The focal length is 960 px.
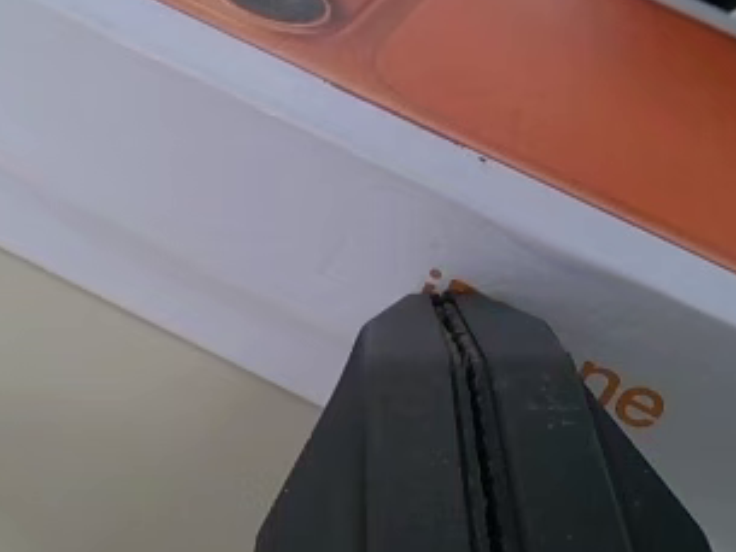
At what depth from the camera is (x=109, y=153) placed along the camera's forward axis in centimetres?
11.0

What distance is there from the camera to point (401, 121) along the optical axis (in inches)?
4.04

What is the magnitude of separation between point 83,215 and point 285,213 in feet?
0.098

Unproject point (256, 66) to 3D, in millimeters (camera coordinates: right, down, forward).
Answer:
(-12, -23, 102)

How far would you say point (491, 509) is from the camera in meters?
0.064

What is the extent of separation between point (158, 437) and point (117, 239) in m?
0.025

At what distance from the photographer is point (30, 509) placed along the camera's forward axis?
105mm

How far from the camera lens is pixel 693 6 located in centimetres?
16.5

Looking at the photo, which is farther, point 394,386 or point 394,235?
point 394,235

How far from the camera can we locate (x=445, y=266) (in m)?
0.101

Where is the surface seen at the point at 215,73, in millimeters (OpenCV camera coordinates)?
(-16, -21, 100)

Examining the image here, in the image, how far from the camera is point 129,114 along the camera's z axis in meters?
0.106

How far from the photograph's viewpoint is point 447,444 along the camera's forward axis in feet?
0.221

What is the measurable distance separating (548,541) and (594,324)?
1.63 inches

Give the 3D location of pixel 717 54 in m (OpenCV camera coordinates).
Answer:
(0.056, -0.036, 0.152)

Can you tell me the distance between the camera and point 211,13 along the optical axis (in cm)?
10.8

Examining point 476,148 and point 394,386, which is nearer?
point 394,386

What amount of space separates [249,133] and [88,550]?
0.159 ft

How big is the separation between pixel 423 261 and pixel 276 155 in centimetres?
1.9

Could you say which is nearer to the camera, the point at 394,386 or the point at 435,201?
the point at 394,386
